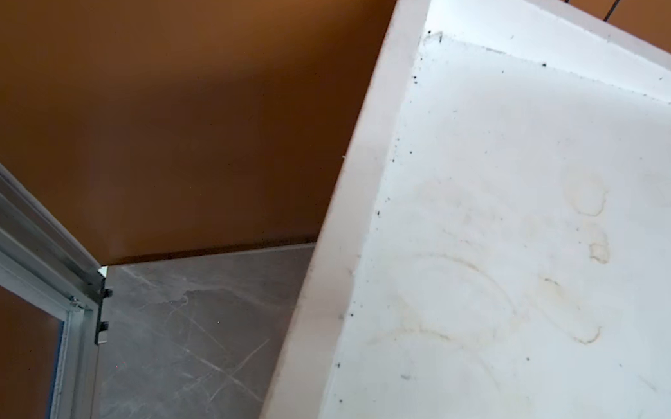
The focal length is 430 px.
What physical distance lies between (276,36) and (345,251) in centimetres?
15.7

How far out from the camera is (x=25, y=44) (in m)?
0.243

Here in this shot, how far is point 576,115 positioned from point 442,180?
8.7cm

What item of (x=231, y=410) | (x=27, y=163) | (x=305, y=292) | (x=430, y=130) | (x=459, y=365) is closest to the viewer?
(x=305, y=292)

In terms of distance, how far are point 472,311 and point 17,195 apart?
33.0 cm

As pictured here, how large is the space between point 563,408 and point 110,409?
1.169 feet

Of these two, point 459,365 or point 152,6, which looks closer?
point 459,365

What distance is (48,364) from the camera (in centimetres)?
39.9

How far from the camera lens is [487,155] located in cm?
19.2

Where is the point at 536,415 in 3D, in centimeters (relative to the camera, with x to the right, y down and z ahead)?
(7.2, 6.9, 14.5)

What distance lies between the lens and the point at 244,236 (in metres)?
0.429

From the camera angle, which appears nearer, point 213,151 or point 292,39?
point 292,39

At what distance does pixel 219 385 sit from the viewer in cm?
38.1

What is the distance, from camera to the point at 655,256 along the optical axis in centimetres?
17.4

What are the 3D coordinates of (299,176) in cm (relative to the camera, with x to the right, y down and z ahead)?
(-2.7, -2.5, 35.8)

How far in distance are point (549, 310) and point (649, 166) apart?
98 mm

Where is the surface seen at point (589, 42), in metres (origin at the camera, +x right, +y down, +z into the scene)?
(0.133, -0.081, 0.211)

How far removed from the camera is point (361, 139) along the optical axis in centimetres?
15.4

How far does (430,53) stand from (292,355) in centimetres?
16.1

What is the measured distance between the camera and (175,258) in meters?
0.442

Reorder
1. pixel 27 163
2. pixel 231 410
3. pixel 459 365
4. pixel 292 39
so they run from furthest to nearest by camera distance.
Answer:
pixel 231 410
pixel 27 163
pixel 292 39
pixel 459 365

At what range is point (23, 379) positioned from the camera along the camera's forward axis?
37.0 centimetres

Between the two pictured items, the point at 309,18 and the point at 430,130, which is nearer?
the point at 430,130
